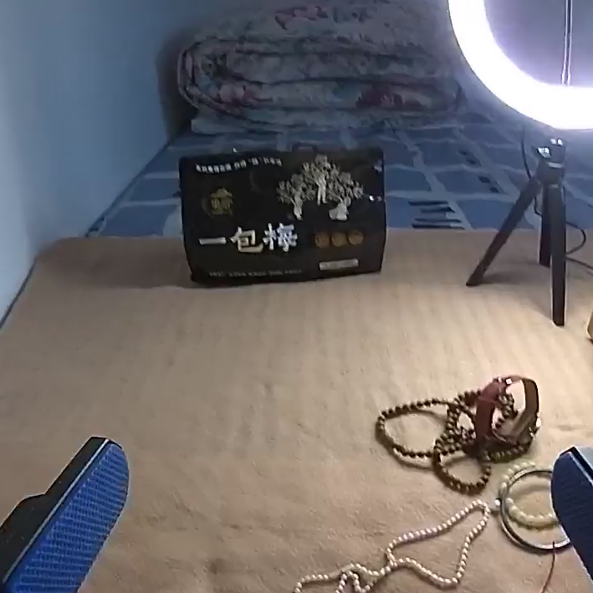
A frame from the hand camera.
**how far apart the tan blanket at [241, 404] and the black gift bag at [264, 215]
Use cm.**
23.2

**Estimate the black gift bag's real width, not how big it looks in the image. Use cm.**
15.0

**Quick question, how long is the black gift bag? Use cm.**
23.5

